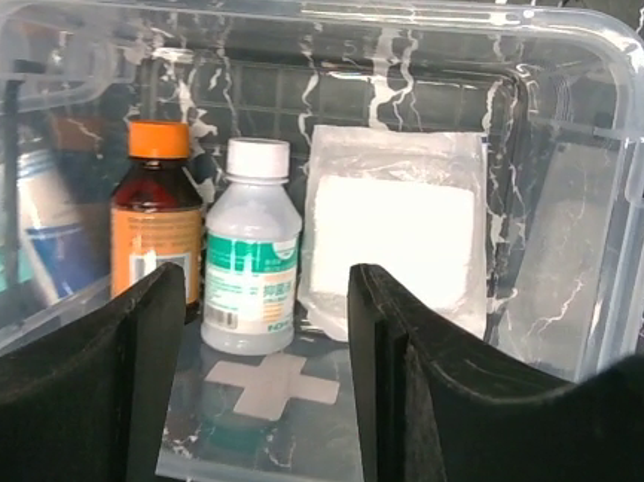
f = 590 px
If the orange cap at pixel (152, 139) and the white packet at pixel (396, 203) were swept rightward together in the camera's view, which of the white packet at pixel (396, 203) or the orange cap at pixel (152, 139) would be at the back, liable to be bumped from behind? the orange cap
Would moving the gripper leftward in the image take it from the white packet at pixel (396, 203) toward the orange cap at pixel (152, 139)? yes
